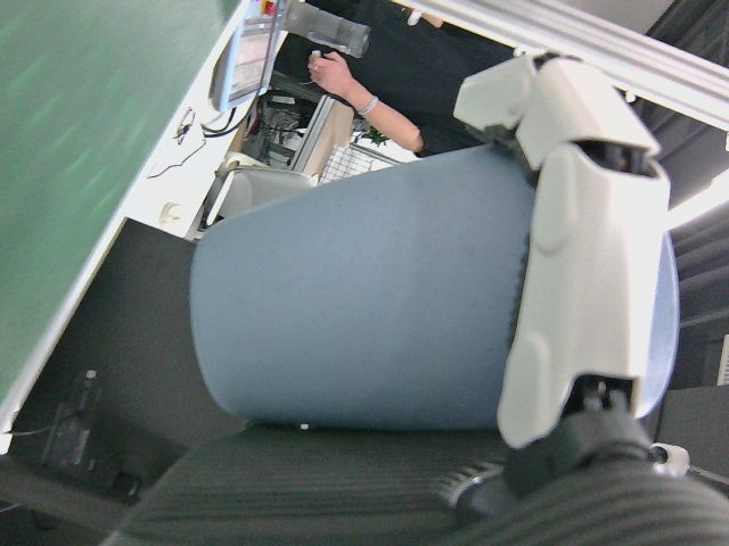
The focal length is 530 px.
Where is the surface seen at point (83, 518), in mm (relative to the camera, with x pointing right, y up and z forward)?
(-260, -223, 484)

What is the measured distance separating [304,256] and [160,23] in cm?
16.9

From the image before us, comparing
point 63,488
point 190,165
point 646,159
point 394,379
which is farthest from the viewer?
point 190,165

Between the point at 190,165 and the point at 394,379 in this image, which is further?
the point at 190,165

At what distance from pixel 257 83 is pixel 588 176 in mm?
1216

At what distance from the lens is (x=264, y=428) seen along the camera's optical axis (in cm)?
11.7

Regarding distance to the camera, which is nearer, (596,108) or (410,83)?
(596,108)

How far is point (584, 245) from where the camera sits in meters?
0.086

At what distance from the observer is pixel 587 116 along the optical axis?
0.312 ft

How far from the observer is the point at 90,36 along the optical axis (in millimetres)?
190

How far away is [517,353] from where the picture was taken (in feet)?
0.303

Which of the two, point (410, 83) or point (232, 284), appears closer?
point (232, 284)

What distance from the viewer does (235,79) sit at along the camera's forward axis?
1061mm

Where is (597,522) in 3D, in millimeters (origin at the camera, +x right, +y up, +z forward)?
(28, -29, 63)

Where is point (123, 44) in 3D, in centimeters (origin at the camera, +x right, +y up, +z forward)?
(-9.9, 9.5, 21.4)

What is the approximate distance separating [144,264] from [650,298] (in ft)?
1.827

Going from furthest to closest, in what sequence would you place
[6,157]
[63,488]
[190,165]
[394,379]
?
[190,165]
[63,488]
[6,157]
[394,379]

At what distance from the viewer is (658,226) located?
0.090 m

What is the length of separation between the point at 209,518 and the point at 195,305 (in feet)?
0.246

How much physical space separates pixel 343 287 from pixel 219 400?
5.4 centimetres

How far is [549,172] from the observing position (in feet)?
0.314

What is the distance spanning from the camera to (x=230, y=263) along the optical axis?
0.143 metres

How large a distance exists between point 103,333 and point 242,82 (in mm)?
710
